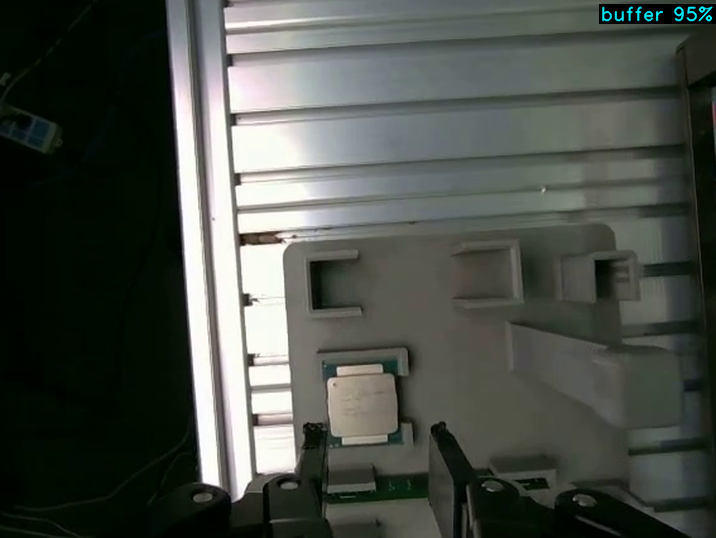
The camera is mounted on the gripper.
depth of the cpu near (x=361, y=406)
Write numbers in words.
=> Thirty-one centimetres
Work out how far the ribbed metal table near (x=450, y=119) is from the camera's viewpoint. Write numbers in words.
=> Thirty-three centimetres
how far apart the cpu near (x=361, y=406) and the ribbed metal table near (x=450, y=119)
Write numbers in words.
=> Nineteen centimetres
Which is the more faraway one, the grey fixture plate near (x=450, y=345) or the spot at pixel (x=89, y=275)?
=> The spot at pixel (x=89, y=275)
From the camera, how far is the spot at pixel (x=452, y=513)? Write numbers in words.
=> Eleven centimetres
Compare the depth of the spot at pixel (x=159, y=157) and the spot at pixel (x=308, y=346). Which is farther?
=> The spot at pixel (x=159, y=157)
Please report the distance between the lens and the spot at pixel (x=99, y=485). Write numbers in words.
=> One hundred twelve centimetres
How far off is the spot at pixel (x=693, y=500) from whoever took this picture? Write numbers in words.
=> Thirty-three centimetres
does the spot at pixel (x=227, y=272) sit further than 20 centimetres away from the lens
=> Yes
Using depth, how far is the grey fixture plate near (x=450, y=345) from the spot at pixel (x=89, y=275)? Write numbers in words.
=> One hundred five centimetres
